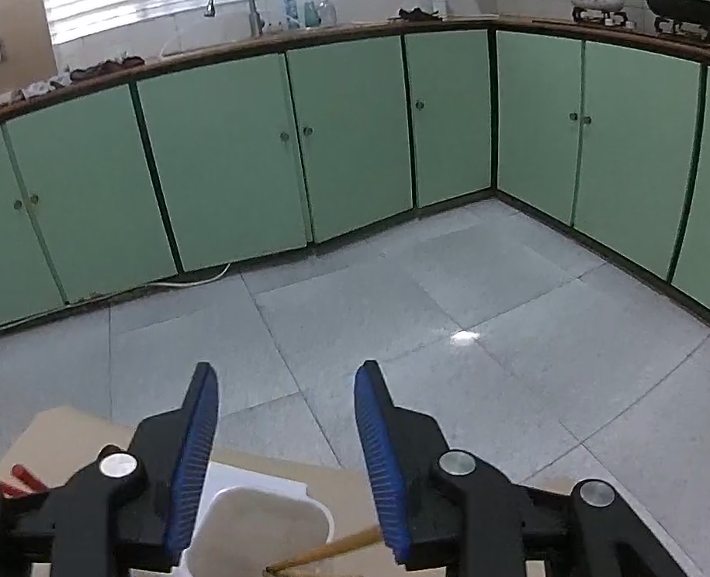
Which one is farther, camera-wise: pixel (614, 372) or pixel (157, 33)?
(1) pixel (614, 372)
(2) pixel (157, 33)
(2) pixel (157, 33)
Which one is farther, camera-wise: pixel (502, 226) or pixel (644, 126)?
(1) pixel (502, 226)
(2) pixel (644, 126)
(1) pixel (502, 226)
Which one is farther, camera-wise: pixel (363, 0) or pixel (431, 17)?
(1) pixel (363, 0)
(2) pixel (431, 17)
(1) pixel (363, 0)
